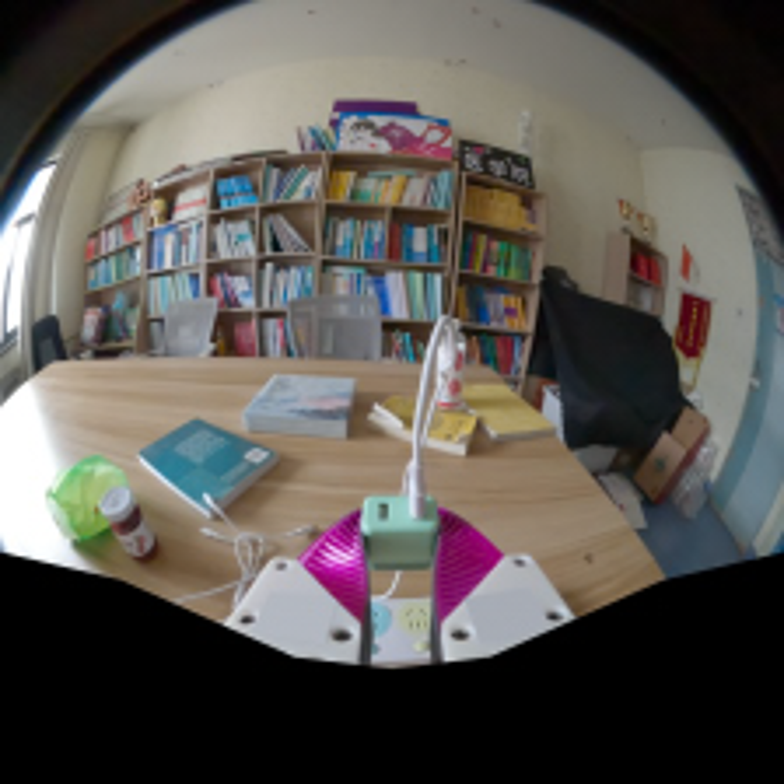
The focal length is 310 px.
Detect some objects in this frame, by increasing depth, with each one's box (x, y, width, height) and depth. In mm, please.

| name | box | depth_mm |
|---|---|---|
| white power strip | [371, 598, 59, 67] | 215 |
| white cable | [172, 494, 146, 115] | 309 |
| teal book | [140, 420, 140, 98] | 422 |
| yellow book | [368, 396, 112, 59] | 579 |
| light blue book | [242, 374, 115, 64] | 588 |
| yellow book | [462, 385, 94, 56] | 691 |
| wooden bookshelf | [130, 150, 328, 207] | 1431 |
| gray mesh chair | [287, 294, 95, 66] | 1459 |
| cardboard box | [542, 385, 74, 87] | 1617 |
| gray mesh chair | [150, 298, 67, 59] | 1618 |
| wooden bookshelf | [452, 172, 94, 220] | 1702 |
| wooden bookshelf | [602, 231, 66, 87] | 1918 |

